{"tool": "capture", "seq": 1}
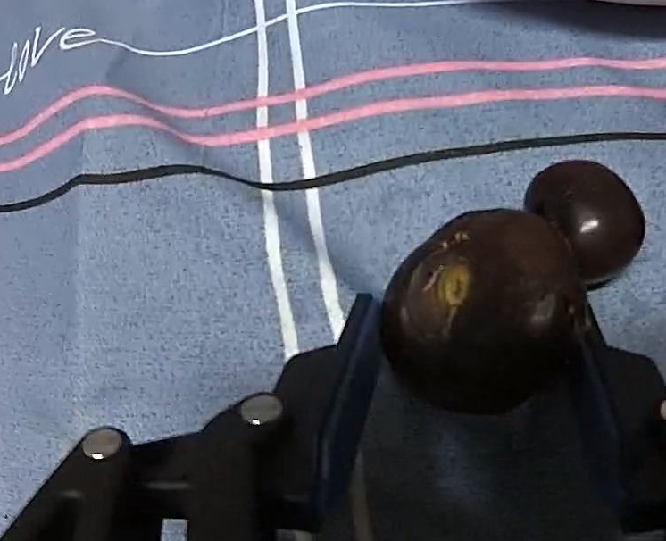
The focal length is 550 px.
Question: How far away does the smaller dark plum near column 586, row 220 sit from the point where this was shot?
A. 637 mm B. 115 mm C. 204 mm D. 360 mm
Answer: B

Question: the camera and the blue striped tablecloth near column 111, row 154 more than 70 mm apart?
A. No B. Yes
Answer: B

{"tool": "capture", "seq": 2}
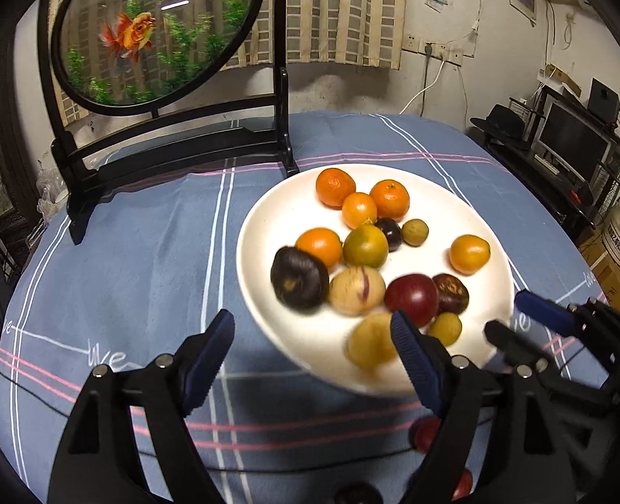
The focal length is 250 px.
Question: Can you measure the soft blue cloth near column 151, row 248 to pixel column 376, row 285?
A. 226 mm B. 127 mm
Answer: A

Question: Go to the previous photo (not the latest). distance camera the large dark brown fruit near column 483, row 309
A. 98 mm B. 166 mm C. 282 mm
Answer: A

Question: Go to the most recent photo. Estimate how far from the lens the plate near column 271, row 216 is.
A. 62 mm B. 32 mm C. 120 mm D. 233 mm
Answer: D

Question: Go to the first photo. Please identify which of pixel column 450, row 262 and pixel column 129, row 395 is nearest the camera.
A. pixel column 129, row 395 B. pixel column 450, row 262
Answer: B

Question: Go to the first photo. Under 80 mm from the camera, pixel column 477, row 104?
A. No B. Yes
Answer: A

